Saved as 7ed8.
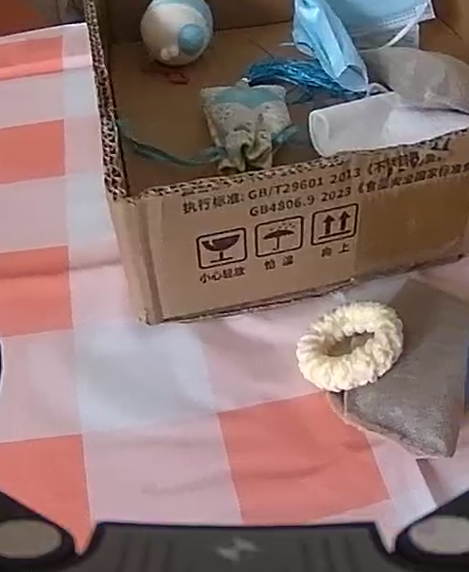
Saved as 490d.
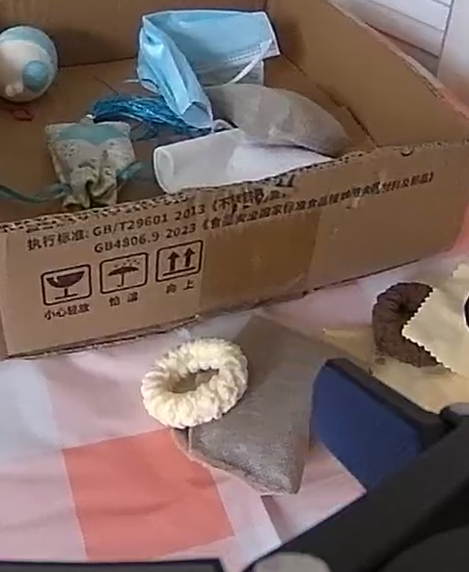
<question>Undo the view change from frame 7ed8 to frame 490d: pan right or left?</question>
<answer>left</answer>
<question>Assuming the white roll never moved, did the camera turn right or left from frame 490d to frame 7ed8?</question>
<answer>left</answer>
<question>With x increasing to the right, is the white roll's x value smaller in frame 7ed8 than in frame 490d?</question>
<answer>no</answer>
